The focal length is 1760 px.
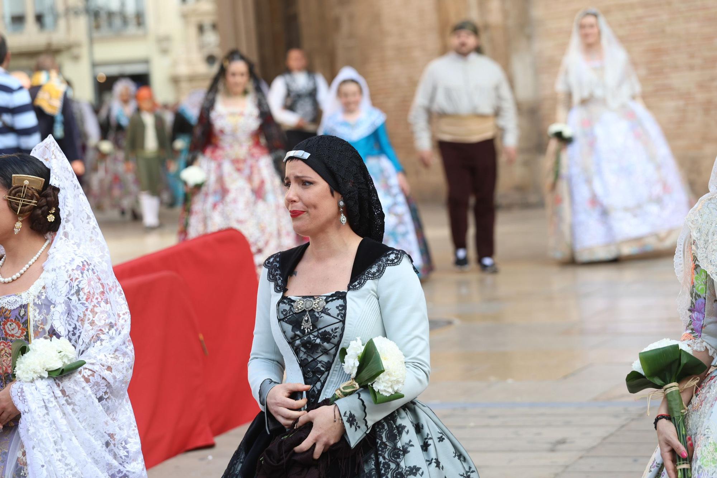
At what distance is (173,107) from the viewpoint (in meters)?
37.8

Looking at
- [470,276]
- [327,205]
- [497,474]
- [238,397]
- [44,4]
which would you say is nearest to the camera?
[327,205]

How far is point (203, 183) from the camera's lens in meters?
13.5

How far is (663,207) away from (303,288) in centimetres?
1122

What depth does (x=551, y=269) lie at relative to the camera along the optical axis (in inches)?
615

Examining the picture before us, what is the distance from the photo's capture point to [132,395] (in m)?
7.20

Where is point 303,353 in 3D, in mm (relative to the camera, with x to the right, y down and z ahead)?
(-153, 322, 4933)

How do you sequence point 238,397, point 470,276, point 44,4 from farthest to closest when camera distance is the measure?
1. point 44,4
2. point 470,276
3. point 238,397

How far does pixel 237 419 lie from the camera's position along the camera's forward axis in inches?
334

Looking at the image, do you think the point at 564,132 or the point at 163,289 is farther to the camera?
the point at 564,132

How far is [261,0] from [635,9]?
9.62m

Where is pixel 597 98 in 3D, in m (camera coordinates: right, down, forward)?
(2.17, -1.27, 15.95)

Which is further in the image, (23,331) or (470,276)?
(470,276)

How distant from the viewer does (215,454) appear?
7775 millimetres

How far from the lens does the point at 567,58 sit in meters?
16.0

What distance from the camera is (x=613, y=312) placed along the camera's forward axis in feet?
38.9

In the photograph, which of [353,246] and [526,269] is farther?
[526,269]

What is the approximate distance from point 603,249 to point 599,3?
6.96 meters

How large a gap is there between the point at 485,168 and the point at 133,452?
10.5m

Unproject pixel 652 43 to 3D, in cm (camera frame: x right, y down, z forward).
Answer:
(357, -237, 2137)

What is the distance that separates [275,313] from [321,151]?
0.48 metres

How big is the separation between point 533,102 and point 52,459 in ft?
62.8

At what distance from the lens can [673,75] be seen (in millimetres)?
21163
